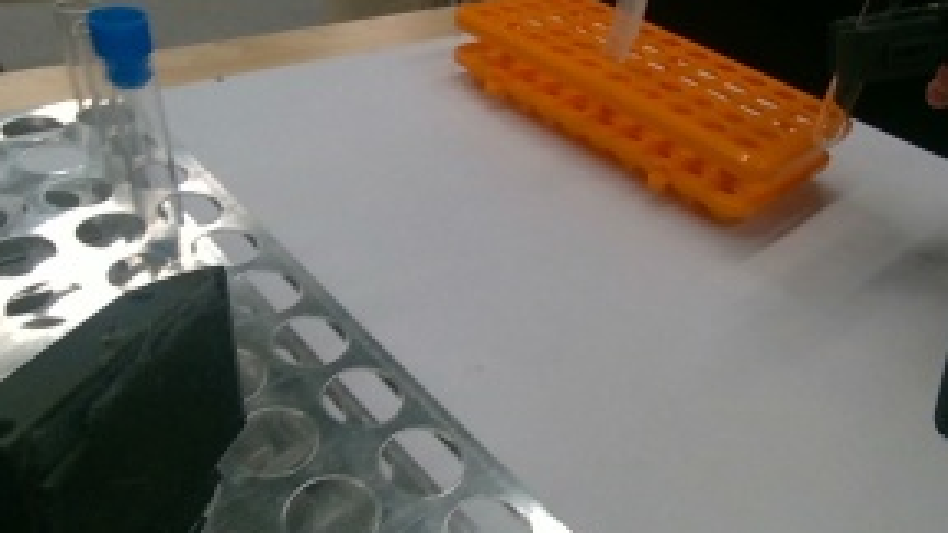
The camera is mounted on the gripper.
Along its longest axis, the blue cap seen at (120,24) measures 1 inch.
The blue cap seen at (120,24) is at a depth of 8 inches.
